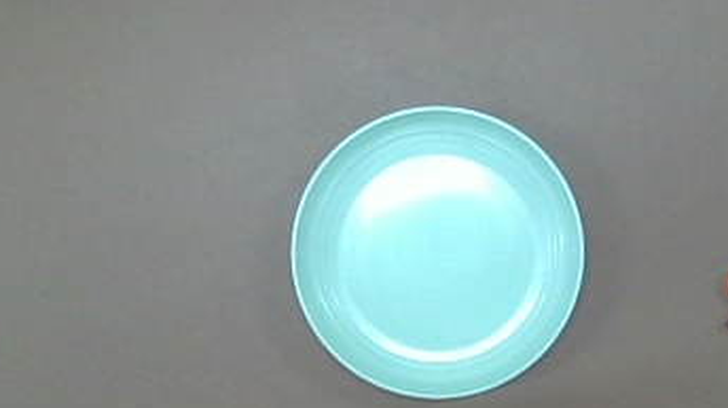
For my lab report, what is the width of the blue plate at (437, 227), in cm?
That'd be about 19.7 centimetres.
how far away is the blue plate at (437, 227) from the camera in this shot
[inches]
About 22.6 inches.
